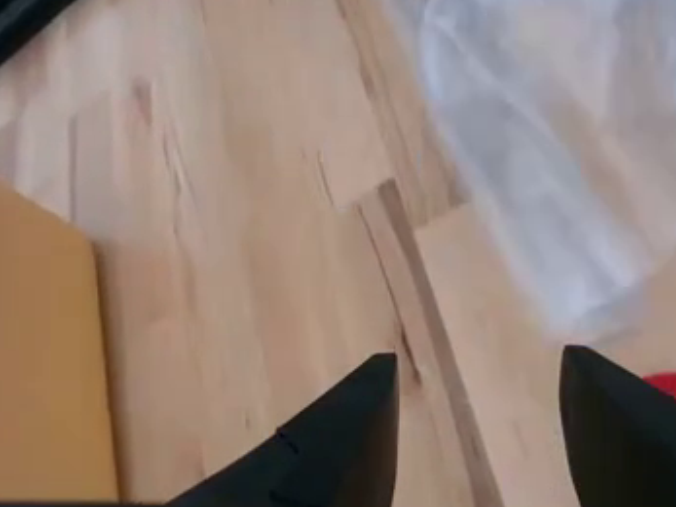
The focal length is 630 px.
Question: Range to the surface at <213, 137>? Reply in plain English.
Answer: The surface at <213, 137> has a depth from the camera of 14.7 inches.

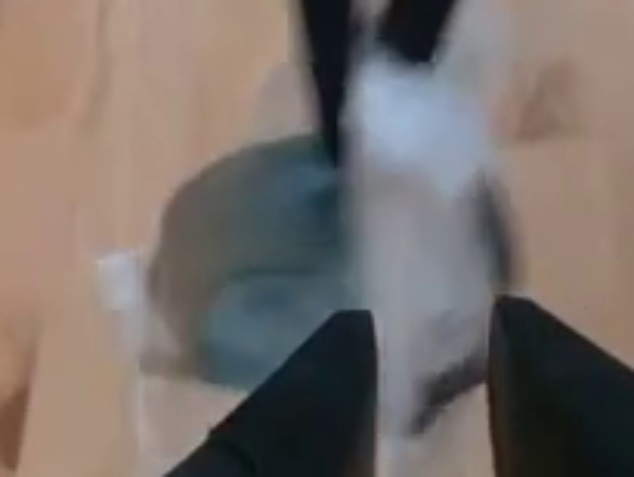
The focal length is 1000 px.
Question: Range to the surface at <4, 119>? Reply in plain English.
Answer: The surface at <4, 119> has a depth from the camera of 14.5 inches.

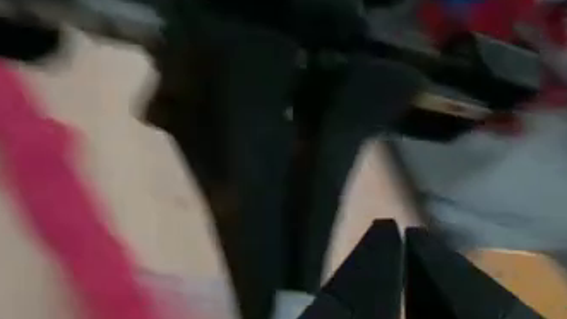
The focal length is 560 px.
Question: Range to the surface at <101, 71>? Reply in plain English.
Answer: The surface at <101, 71> has a depth from the camera of 17.2 inches.

